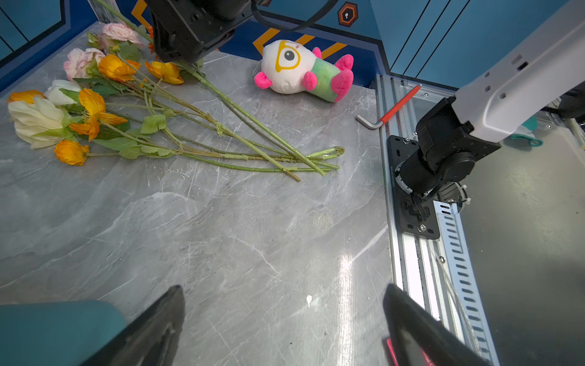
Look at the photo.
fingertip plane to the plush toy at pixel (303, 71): 393 millimeters.
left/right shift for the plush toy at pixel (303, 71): Right: 43 millimeters.
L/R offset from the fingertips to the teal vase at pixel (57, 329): Left: 170 millimeters.
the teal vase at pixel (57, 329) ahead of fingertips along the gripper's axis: 31 millimeters.
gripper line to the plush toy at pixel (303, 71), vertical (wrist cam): Up: 85 millimeters.
